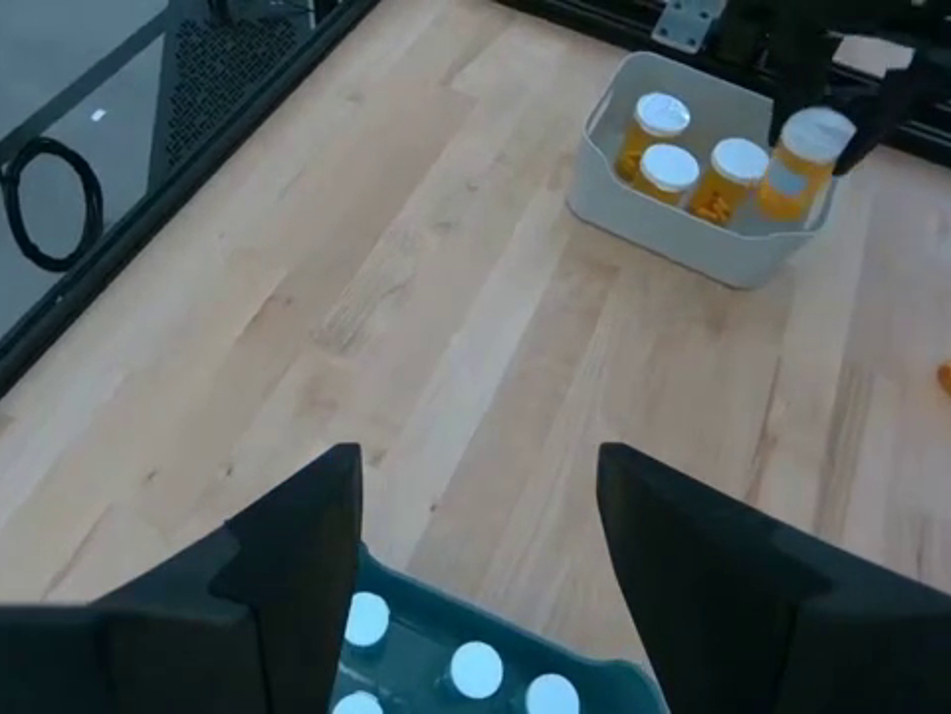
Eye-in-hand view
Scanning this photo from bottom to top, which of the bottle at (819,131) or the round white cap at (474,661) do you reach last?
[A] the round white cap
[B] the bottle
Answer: B
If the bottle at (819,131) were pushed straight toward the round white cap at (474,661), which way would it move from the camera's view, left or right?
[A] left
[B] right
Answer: A
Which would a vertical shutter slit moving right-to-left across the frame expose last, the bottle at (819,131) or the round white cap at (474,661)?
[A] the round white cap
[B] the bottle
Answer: A
